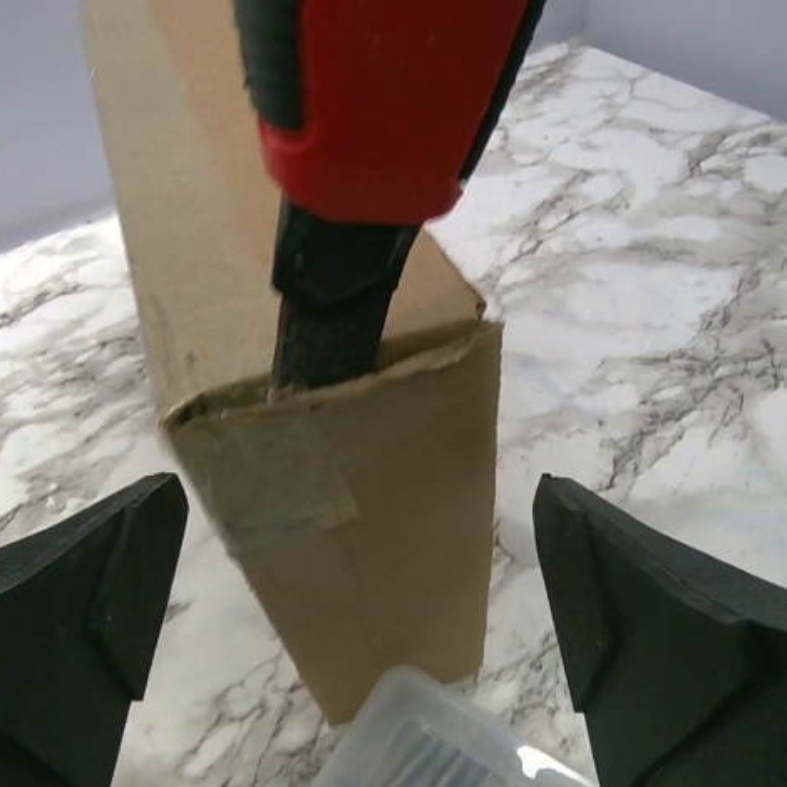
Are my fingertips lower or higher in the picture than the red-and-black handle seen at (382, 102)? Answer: lower
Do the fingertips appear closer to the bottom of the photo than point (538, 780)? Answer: no
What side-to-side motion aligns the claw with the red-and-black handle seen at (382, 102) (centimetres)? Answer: right by 0.6
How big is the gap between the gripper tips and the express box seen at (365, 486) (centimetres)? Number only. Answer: 1.5
